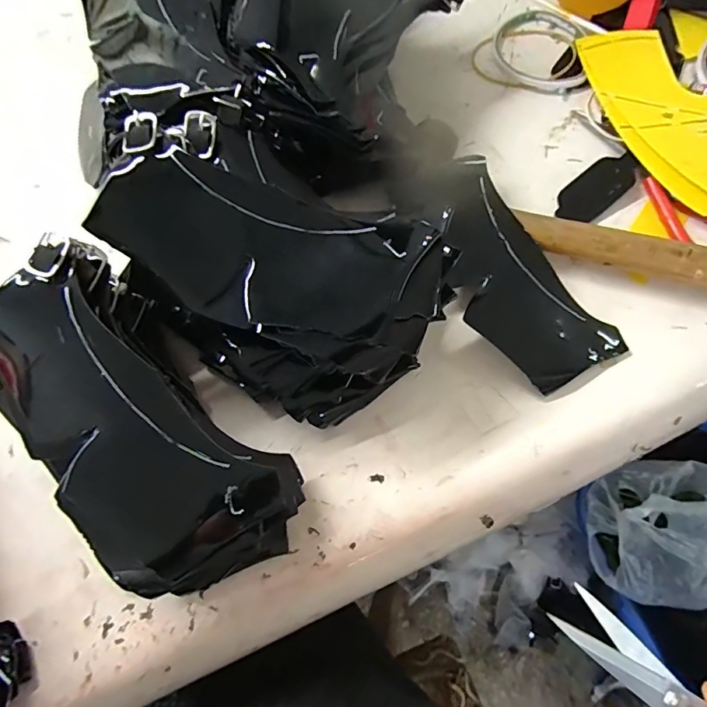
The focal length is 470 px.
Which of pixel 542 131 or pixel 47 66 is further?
pixel 47 66

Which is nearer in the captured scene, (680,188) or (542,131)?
(680,188)

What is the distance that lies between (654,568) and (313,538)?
0.632 m

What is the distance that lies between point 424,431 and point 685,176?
26.5 cm

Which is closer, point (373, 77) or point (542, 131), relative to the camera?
point (373, 77)

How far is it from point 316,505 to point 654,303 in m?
0.265

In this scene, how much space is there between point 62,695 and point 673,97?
57.1 centimetres

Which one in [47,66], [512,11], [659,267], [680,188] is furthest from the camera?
[47,66]

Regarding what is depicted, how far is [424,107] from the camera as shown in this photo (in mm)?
390

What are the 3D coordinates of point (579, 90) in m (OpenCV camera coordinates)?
(0.186, -0.215, 0.387)

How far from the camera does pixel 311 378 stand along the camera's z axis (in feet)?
0.925

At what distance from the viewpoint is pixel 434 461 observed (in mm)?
294

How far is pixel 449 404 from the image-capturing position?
306 millimetres

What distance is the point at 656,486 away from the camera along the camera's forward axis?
0.691 meters

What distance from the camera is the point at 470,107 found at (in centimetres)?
39.4

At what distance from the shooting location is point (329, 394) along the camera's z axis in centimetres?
29.1

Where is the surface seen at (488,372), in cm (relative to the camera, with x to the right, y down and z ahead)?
(9.1, 1.3, 31.0)

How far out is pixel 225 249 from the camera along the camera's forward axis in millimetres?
331

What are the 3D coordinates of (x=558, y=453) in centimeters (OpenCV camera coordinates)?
(13.0, 6.4, 29.0)

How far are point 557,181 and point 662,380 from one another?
16.7 cm

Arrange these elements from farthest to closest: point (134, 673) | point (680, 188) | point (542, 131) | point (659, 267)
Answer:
point (542, 131), point (680, 188), point (659, 267), point (134, 673)

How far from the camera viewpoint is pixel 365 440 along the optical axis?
1.000 ft
